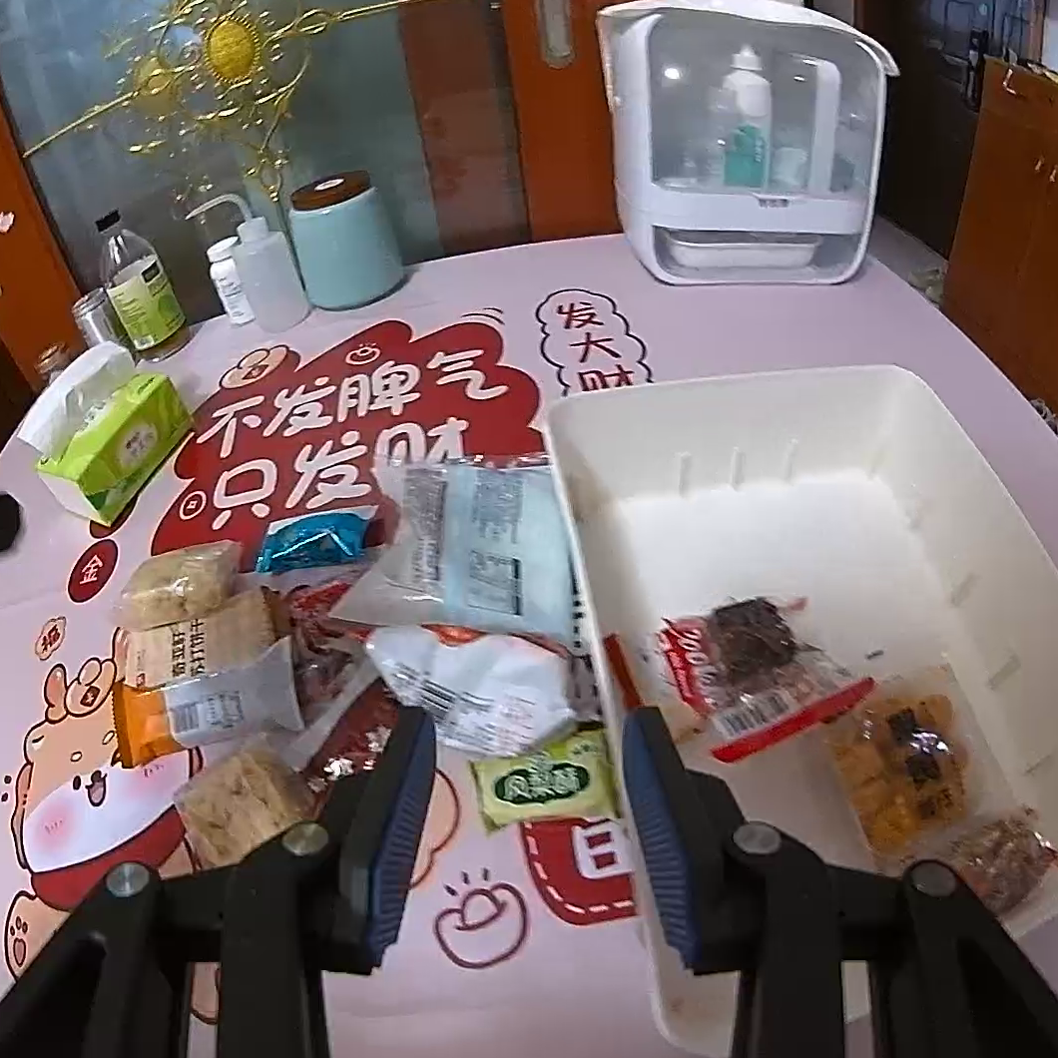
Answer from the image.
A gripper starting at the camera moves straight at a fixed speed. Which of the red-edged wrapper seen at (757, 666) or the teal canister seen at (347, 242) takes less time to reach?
the red-edged wrapper

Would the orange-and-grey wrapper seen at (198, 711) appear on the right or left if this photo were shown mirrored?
right

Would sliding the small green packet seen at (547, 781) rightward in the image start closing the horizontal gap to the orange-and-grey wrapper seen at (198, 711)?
no

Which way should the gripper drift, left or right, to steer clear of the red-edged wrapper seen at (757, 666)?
left

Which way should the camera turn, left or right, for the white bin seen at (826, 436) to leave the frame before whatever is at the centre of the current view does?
left

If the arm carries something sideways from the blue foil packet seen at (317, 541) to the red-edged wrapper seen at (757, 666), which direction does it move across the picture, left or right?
right

